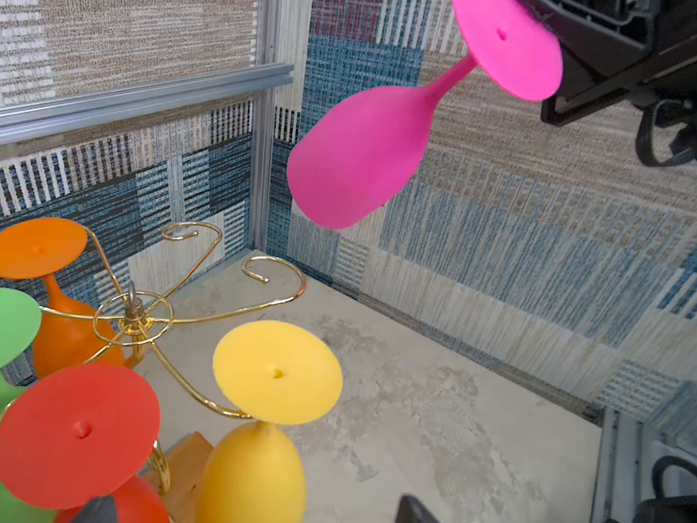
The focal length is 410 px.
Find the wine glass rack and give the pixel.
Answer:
[133, 311]

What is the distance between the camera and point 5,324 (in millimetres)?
206

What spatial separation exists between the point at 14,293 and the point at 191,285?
1.997ft

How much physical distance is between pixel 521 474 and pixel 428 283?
333mm

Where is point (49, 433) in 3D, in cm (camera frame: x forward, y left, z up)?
(16.5, 14.3, -7.7)

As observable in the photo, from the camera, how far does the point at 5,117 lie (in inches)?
14.59

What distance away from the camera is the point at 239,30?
2.386 feet

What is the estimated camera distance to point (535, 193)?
2.283 ft

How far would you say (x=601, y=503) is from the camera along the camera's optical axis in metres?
0.620

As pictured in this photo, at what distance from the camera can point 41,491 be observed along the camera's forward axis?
14.4 centimetres

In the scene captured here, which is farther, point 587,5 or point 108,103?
point 108,103

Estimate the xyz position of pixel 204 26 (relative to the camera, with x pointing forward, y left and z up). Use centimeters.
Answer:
(65.8, 24.1, 36.3)

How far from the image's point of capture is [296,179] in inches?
13.15

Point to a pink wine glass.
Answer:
[359,155]

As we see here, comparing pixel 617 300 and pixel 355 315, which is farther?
pixel 355 315

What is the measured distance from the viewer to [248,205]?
37.18 inches

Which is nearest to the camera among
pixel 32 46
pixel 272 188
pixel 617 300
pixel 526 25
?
pixel 526 25

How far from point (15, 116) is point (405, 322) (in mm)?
756

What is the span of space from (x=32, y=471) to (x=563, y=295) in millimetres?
749
